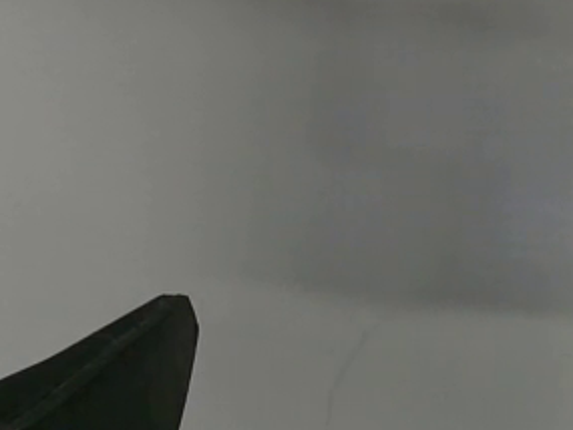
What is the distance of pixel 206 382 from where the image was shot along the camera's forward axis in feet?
0.935

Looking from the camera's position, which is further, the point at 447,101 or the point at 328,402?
the point at 328,402

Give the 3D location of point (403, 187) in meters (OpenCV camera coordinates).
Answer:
(0.034, -0.008, 0.231)

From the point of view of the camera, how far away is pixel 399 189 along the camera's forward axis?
232mm

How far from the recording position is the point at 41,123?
263 mm

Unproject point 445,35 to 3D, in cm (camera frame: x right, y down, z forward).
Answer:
(4.3, -4.9, 20.9)

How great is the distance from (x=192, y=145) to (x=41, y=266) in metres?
0.077

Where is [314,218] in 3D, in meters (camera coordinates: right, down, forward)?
(0.009, 0.001, 0.245)

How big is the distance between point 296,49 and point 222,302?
91mm

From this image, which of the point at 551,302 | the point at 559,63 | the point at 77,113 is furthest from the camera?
the point at 77,113

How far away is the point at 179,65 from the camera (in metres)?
0.239

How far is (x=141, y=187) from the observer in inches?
10.25

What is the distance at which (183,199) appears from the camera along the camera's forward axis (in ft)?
0.844

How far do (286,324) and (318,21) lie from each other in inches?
3.96

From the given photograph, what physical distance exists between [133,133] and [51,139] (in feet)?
0.096

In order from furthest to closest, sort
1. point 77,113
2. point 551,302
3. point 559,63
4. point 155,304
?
point 77,113 → point 551,302 → point 559,63 → point 155,304

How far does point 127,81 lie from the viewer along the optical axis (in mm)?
247

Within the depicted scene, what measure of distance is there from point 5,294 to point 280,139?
124 mm

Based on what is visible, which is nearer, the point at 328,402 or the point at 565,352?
the point at 565,352

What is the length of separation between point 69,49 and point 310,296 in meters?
0.105

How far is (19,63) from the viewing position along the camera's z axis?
25.7cm

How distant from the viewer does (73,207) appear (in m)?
0.272

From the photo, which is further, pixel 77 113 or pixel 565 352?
pixel 77 113
